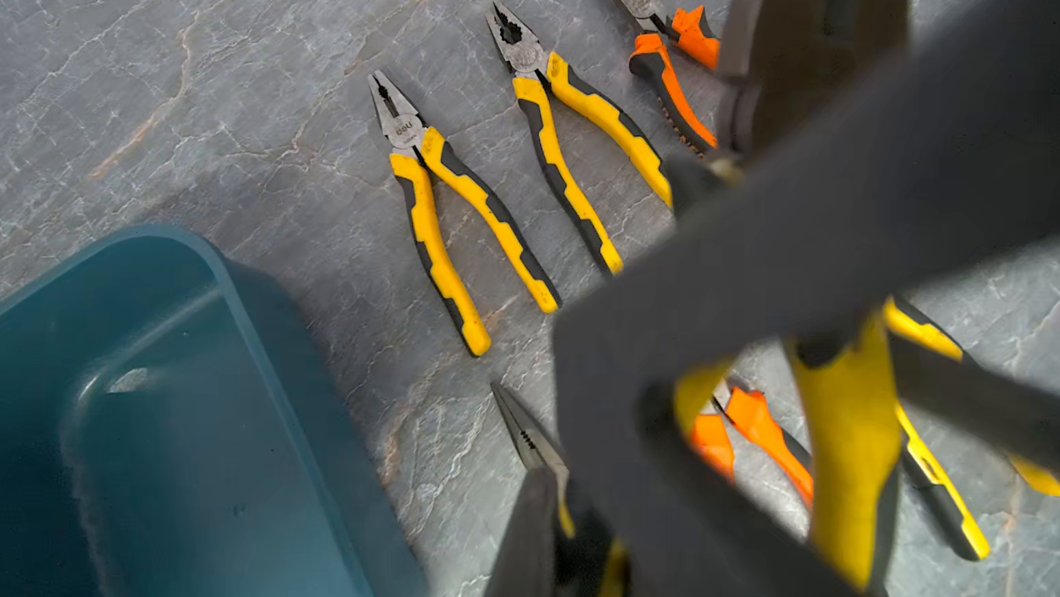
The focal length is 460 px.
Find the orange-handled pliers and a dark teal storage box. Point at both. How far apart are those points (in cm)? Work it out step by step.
Orange-handled pliers: pixel (685, 28), depth ≈ 26.8 cm
Dark teal storage box: pixel (147, 493), depth ≈ 24.4 cm
Offset across the image ≈ 37.7 cm
Depth offset = 26.8 - 24.4 = 2.4 cm
Distance = √(offset across the image² + depth offset²) = √(37.7² + 2.4²) = 37.8 cm
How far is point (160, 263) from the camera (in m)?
0.232
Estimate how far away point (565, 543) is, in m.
0.070
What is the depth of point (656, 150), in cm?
27.3
